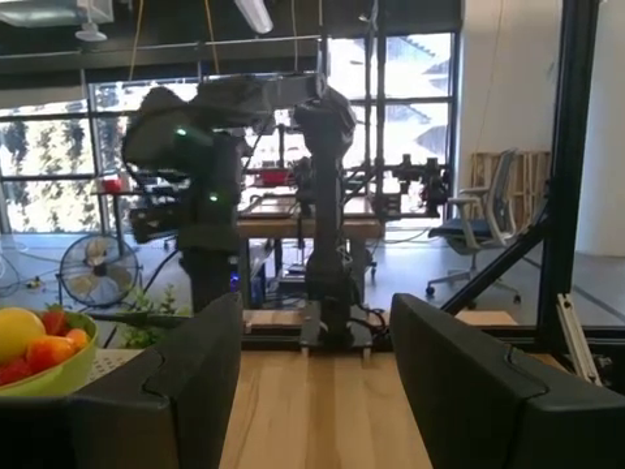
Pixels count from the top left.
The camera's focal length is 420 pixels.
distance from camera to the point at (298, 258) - 3.41 m
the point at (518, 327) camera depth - 0.78 m
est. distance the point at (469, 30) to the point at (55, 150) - 4.58 m
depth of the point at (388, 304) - 3.03 m
